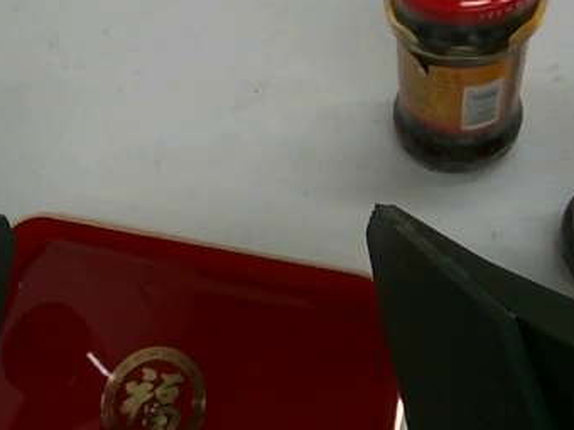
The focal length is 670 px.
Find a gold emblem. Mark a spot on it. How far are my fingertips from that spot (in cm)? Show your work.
Where the fingertips would meet: at (188, 225), depth ≈ 14.9 cm
Gold emblem: at (152, 395), depth ≈ 33.6 cm
Ahead = object depth - fingertip depth = 33.6 - 14.9 = 18.7 cm
Right of the fingertips ≈ -2.4 cm
Down from the fingertips ≈ 11.1 cm
Distance = sqrt(ahead^2 + right^2 + down^2) = sqrt(18.7^2 + (-2.4)^2 + 11.1^2) = 21.9 cm
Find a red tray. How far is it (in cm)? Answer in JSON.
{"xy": [254, 427], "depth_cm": 31.5}
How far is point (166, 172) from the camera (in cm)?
40.9
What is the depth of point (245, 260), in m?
0.36
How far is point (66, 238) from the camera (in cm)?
39.4
